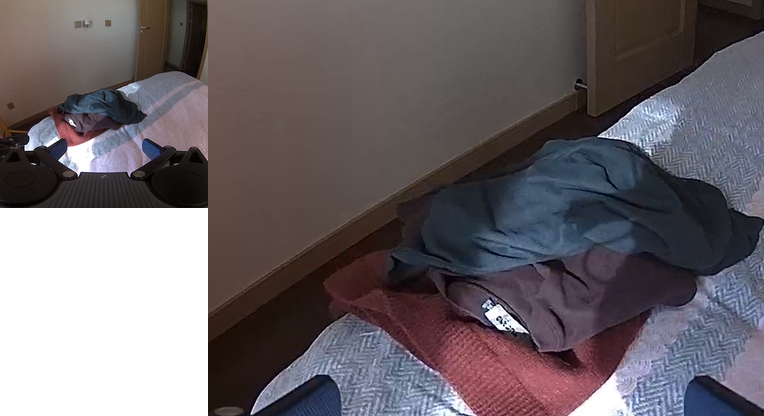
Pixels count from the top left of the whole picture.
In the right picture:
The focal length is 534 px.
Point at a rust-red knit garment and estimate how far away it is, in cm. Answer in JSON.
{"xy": [501, 375], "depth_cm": 47.4}
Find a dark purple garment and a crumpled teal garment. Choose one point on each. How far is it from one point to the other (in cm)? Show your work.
Dark purple garment: at (587, 303), depth ≈ 51.1 cm
Crumpled teal garment: at (580, 218), depth ≈ 54.2 cm
Offset across the image ≈ 8.4 cm
Depth offset = 54.2 - 51.1 = 3.1 cm
Distance = sqrt(offset across the image^2 + depth offset^2) = sqrt(8.4^2 + 3.1^2) = 9.0 cm
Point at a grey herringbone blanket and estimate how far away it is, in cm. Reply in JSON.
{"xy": [758, 132], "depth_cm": 79.5}
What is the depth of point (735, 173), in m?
0.74
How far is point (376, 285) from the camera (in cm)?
57.9
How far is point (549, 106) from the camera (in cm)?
196.6
